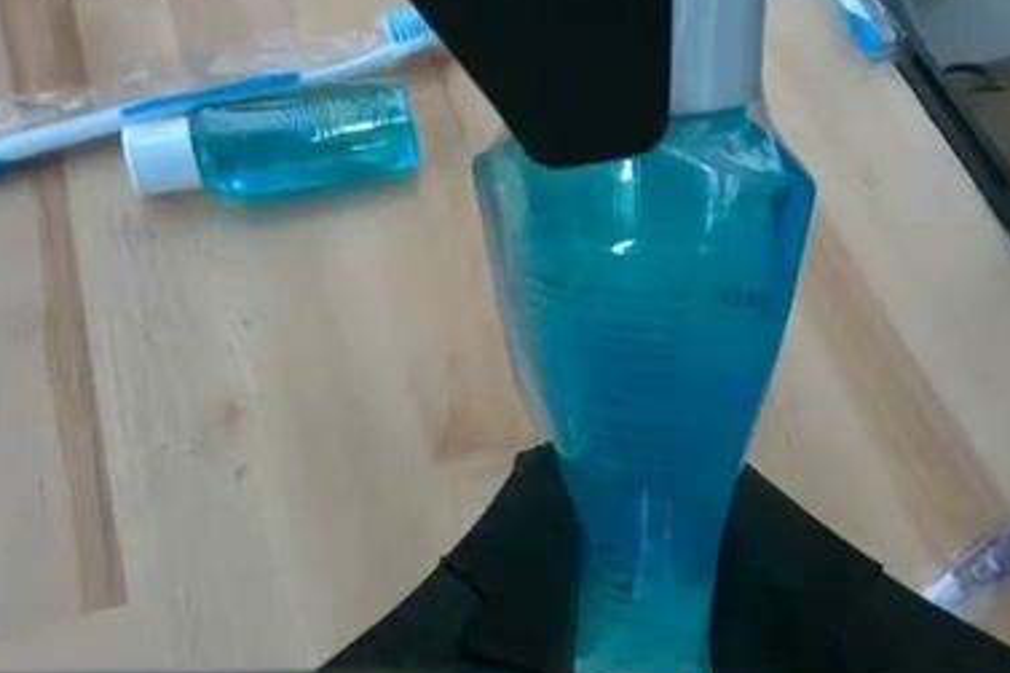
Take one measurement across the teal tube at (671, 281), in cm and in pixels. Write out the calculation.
Physical span ~ 2.9 cm
Endpoints: (502, 304), (802, 264)
Apparent span = sqrt((802 - 502)**2 + (304 - 264)**2) = 303 px
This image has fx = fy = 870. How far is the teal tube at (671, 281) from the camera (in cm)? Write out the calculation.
Depth = focal length * physical span / apparent span = 870 * 2.9 / 303 = 8.3 cm
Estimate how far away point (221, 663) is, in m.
0.220
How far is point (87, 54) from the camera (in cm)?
30.4
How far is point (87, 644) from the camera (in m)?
0.218
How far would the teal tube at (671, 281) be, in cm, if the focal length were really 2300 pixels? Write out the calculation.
Depth = focal length * physical span / apparent span = 2300 * 2.9 / 303 = 22.0 cm
